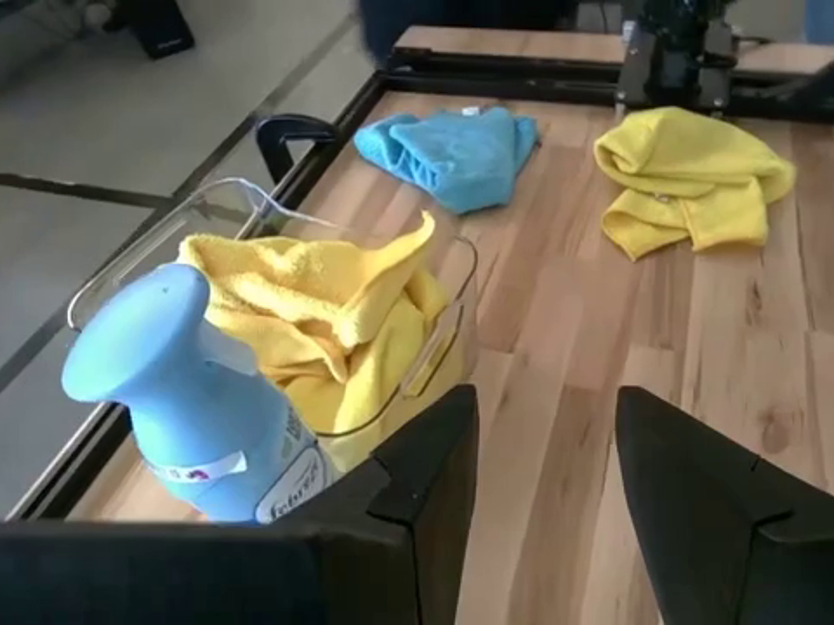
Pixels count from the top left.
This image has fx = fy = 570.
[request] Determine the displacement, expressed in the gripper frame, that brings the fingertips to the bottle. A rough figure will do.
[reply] left 12 cm / down 7 cm / forward 9 cm
